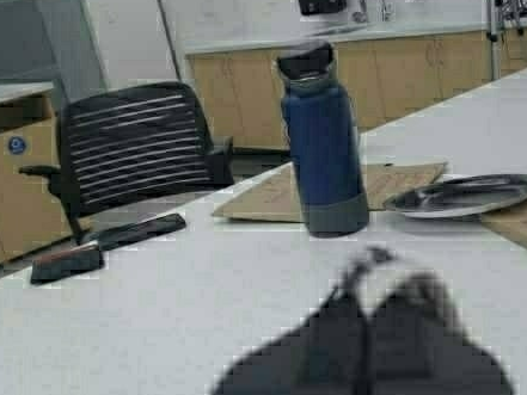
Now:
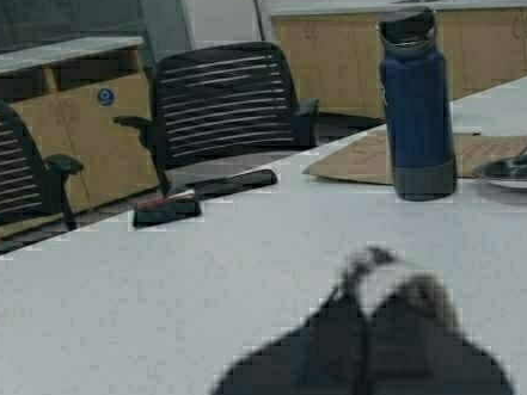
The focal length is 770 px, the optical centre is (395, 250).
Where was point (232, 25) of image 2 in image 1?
[146, 64]
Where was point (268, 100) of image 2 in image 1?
[182, 140]
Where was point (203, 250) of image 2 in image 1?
[108, 303]
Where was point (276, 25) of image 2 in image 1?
[190, 63]
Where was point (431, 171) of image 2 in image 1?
[339, 207]
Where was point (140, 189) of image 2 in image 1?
[57, 237]
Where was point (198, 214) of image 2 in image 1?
[100, 266]
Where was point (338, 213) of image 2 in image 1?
[249, 254]
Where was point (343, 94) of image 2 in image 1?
[262, 129]
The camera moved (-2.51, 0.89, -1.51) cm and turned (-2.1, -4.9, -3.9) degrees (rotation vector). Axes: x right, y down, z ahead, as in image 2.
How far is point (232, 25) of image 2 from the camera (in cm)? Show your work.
Match in image 1: (146, 64)
Lens distortion: small
Corrected for the turn = (146, 64) rotated by (2.1, 4.9, 3.9) degrees = (229, 24)
Shift in x = 229 − 232 = -3 px, too small to triangulate
Depth by eye ≈ 494.7 cm
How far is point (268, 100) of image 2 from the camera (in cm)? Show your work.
Match in image 1: (182, 140)
Lens distortion: small
Corrected for the turn = (182, 140) rotated by (2.1, 4.9, 3.9) degrees = (259, 102)
Shift in x = 259 − 268 = -9 px, too small to triangulate
Depth by eye ≈ 201.6 cm
